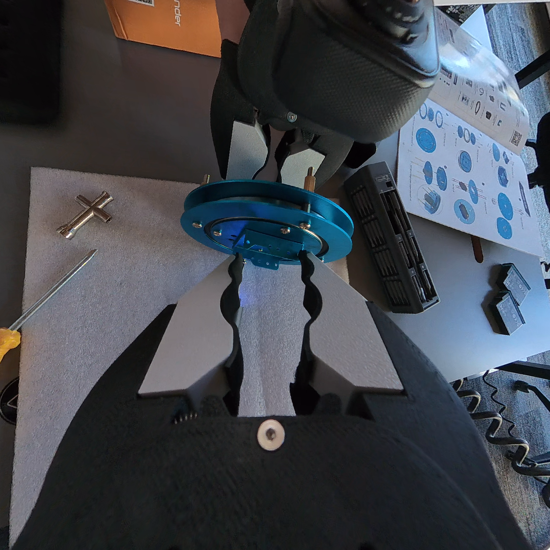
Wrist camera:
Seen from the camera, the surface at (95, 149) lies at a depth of 8 inches.
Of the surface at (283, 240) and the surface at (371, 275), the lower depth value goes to the surface at (283, 240).
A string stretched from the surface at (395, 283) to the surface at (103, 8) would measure 16 inches.
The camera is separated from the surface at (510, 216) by 15 inches.
